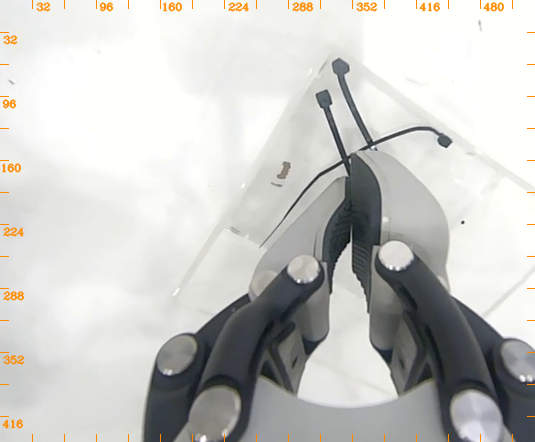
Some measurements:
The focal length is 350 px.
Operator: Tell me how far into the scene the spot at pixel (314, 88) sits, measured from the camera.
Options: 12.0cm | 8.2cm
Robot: 12.0cm
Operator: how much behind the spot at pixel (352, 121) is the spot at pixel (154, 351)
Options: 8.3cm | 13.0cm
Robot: 8.3cm
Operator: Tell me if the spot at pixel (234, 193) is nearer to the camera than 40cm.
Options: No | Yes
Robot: Yes
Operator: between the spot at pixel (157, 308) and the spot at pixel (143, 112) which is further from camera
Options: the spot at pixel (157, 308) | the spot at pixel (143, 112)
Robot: the spot at pixel (157, 308)
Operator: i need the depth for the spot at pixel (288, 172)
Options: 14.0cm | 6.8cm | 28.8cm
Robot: 14.0cm
